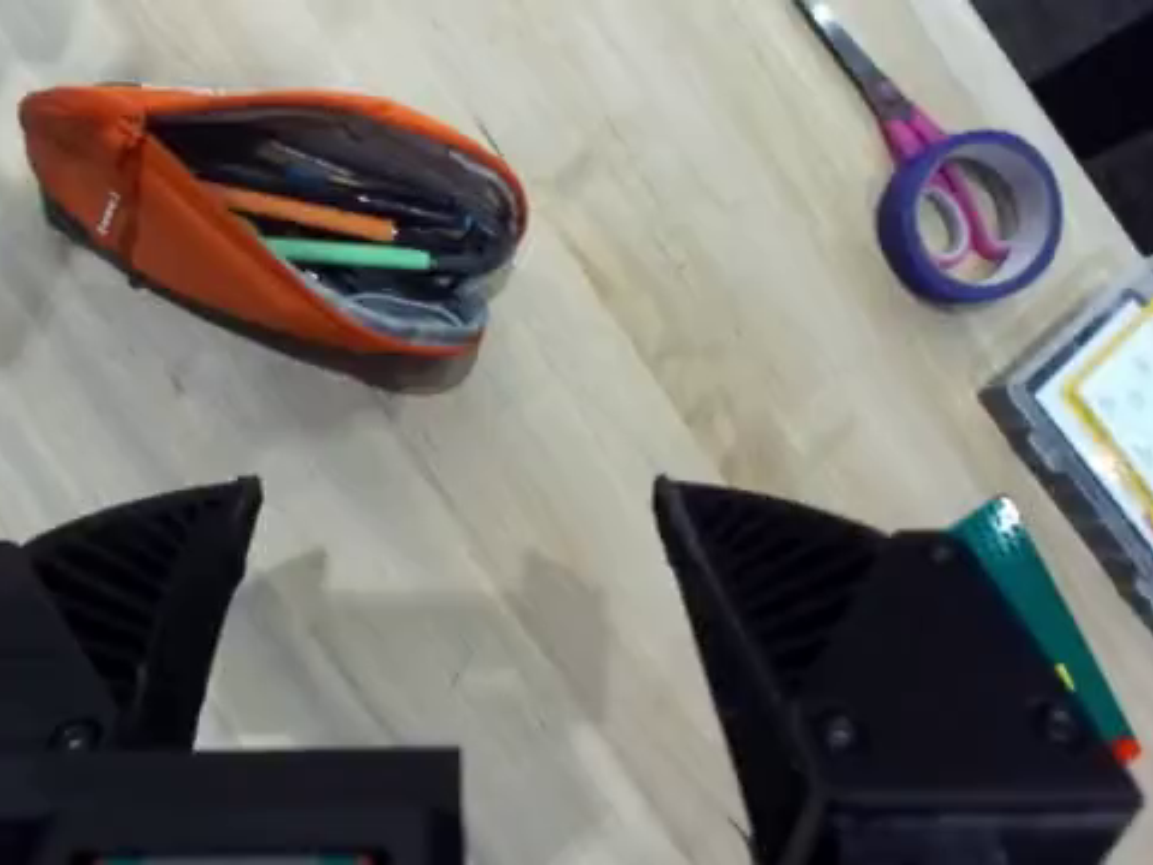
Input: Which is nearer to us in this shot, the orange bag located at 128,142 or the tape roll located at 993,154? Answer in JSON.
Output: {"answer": "orange bag"}
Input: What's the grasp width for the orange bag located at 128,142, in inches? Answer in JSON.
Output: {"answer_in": 4.0}
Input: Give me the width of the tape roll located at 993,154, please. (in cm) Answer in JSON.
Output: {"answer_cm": 10.3}
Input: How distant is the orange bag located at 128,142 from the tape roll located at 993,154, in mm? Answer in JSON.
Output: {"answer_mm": 470}
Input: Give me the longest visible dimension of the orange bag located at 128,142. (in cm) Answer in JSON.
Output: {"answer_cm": 22.3}
